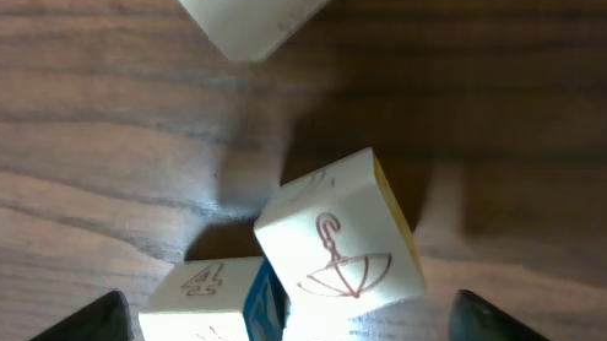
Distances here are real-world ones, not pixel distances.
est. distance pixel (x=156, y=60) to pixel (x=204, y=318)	73 mm.
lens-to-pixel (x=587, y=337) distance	118 mm.
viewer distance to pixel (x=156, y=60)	113 mm.
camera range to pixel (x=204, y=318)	100 mm.
